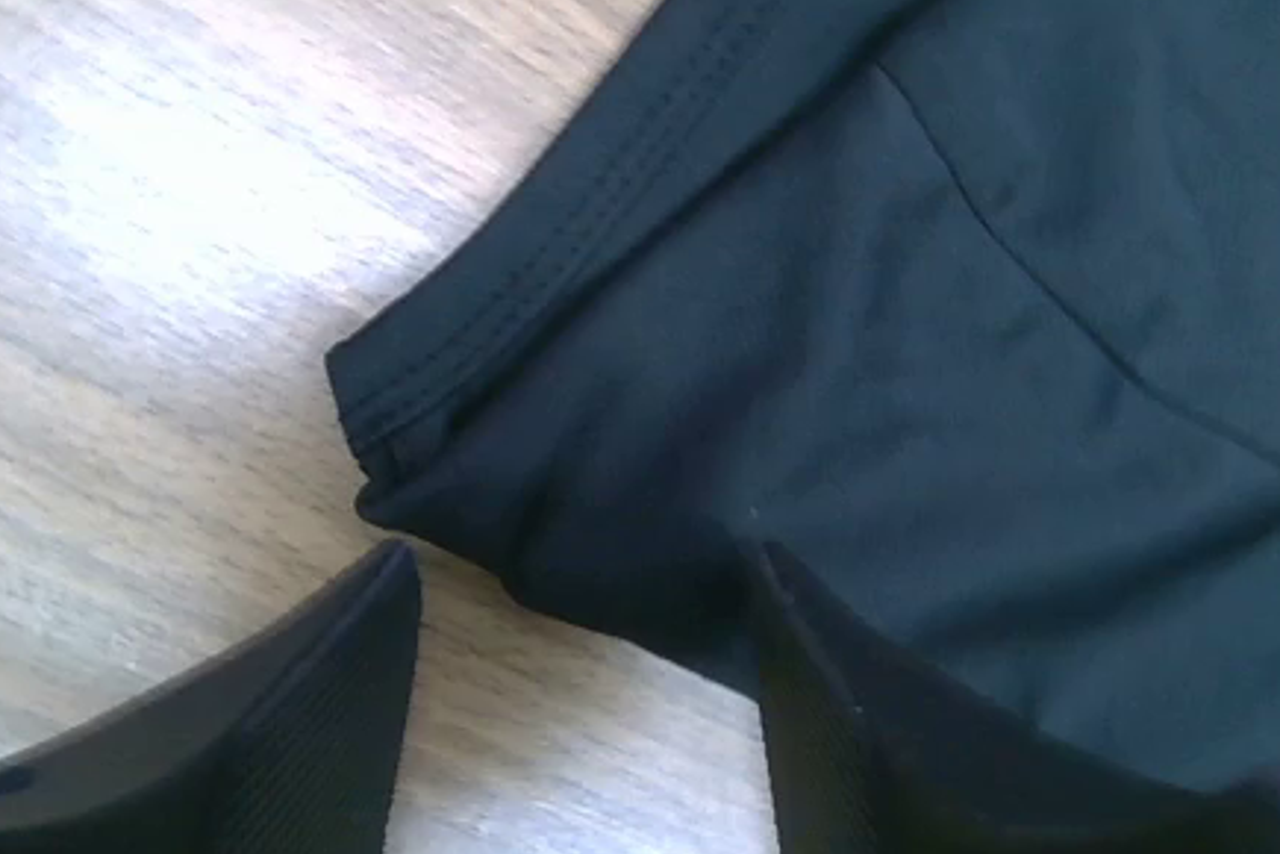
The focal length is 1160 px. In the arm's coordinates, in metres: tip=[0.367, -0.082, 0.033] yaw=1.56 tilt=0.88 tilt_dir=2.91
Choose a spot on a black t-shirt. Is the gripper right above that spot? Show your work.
Black t-shirt: pixel (1046, 242)
Going straight down, the gripper lands at: (553, 555)
Gap right in the image ~ 0.081 m
Gap up in the image ~ 0.046 m
Image right, in the arm's axes = (cos(yaw), sin(yaw)) = (cos(1.56), sin(1.56)) = (0.011, 1.000)
Image up, in the arm's axes = (-sin(yaw), cos(yaw)) = (-1.000, 0.011)
Move = gap right * image right + gap up * image up = 0.081 * (0.011, 1.000) + 0.046 * (-1.000, 0.011) = (-0.045, 0.082) m
Target = tip + move = (0.367, -0.082) + (-0.045, 0.082) = (0.322, 0.000) m
Length of the move = sqrt((-0.045)**2 + 0.082**2) = 0.094 m
Lined up (within 0.02 m)? 0.094 >= 0.02, so no
